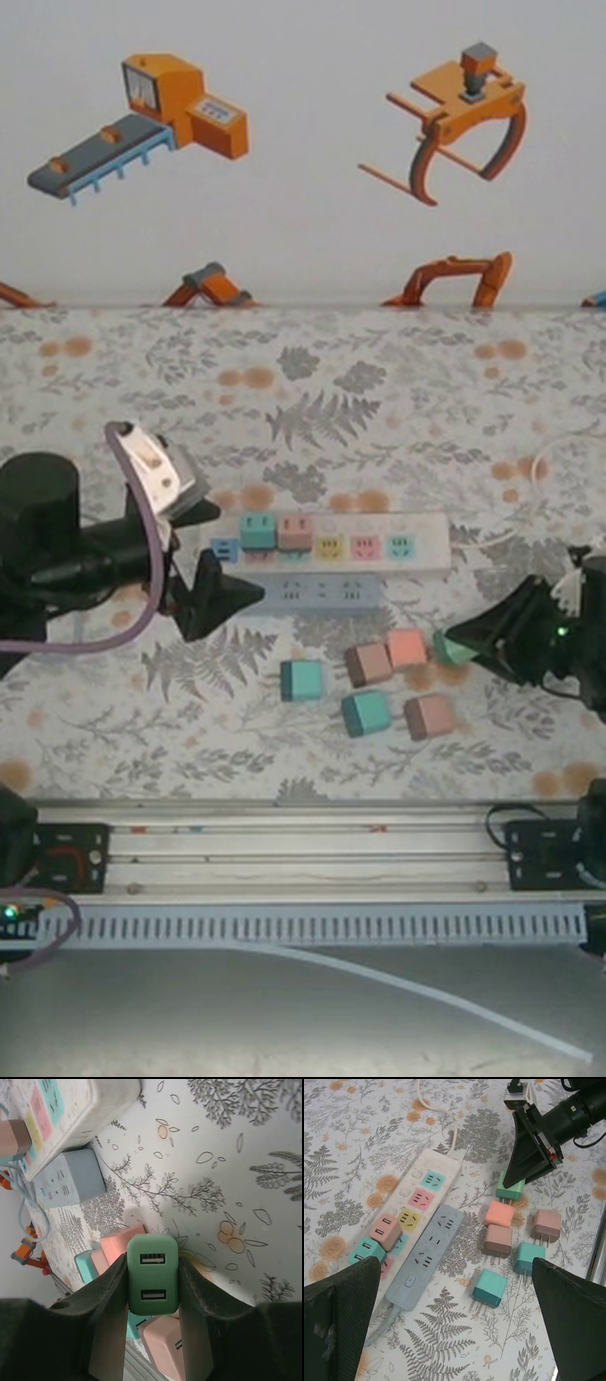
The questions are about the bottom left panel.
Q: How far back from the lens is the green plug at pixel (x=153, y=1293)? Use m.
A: 0.125 meters.
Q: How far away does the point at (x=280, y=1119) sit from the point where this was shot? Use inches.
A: 3.3 inches.
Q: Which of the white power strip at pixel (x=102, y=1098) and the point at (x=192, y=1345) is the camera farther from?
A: The white power strip at pixel (x=102, y=1098).
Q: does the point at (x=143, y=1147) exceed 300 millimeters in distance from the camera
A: No.
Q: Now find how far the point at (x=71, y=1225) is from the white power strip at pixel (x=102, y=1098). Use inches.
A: 10.7 inches.
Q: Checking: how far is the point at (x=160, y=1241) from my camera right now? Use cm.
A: 12.4 centimeters.
